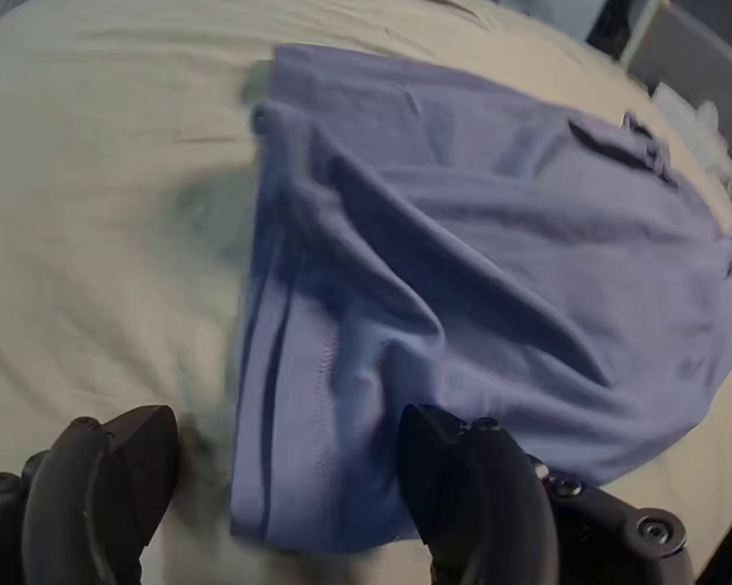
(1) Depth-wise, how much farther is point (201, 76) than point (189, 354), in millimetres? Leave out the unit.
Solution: 70
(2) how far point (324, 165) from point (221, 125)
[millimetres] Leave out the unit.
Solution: 60
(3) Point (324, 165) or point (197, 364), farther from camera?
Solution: point (324, 165)
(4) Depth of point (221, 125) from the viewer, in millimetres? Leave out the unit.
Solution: 147
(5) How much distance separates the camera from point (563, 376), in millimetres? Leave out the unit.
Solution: 160
